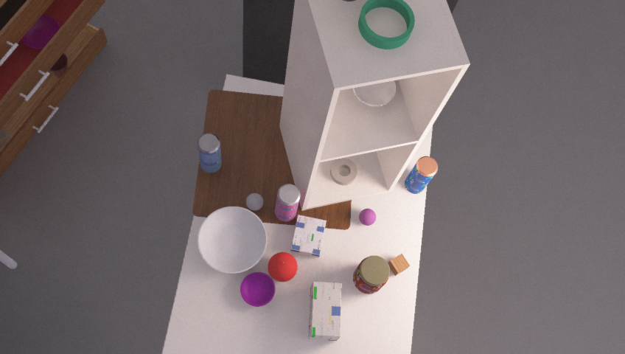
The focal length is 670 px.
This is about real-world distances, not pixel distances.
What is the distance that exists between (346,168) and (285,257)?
29.8 cm

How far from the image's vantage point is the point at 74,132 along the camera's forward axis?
8.491ft

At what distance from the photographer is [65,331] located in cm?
232.2

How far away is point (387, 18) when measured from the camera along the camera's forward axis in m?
1.14

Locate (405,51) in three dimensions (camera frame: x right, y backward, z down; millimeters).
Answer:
(156, -1120, -211)

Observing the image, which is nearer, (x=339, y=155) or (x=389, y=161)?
(x=339, y=155)

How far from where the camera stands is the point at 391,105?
1437 millimetres

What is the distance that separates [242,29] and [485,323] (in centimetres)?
153.8

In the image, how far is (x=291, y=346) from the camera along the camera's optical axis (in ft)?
5.10

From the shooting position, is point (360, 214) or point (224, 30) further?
point (224, 30)

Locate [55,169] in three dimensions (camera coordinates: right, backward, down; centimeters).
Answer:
(-97.0, -252.7, -2.6)

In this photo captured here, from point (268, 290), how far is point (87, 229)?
1.13 m

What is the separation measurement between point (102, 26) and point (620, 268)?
2.29 m

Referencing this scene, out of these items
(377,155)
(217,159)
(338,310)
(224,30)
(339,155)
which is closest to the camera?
(339,155)

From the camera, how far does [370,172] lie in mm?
1716

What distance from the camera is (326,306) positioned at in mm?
1523

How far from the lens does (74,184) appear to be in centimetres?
251.3
